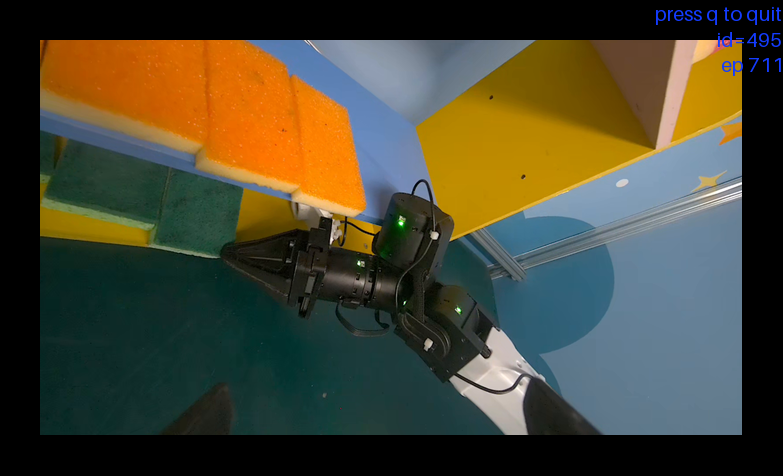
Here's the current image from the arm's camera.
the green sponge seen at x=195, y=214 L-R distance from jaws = 17.4 cm left
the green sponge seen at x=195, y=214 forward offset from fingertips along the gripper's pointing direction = 20.2 cm
